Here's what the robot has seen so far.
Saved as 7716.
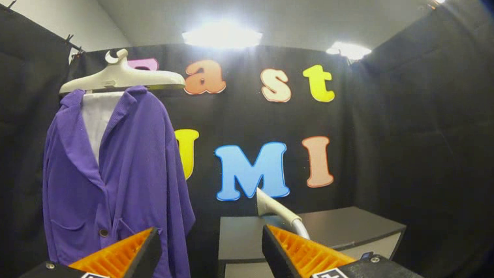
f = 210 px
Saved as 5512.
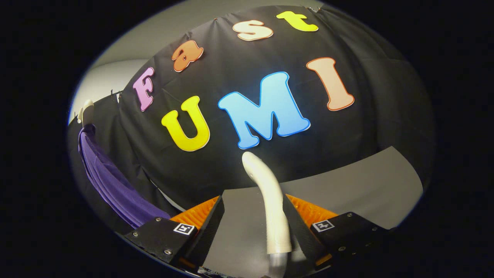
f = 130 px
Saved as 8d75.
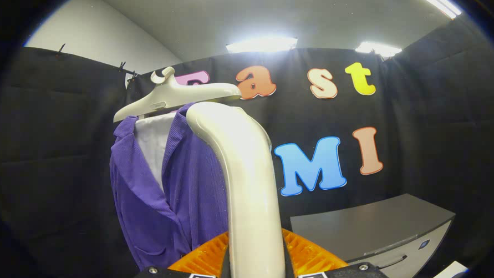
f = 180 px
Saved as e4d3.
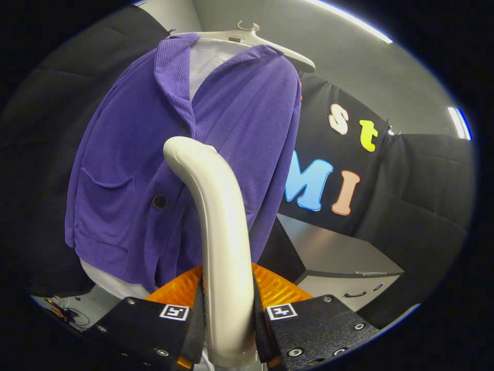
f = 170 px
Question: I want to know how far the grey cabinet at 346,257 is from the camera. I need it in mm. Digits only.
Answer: 352

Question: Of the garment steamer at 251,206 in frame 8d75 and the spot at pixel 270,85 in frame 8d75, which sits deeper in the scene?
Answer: spot at pixel 270,85 in frame 8d75

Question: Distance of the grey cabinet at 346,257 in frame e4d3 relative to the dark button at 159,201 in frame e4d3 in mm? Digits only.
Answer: 456

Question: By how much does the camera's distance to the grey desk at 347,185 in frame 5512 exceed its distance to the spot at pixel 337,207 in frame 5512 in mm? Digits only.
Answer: 32

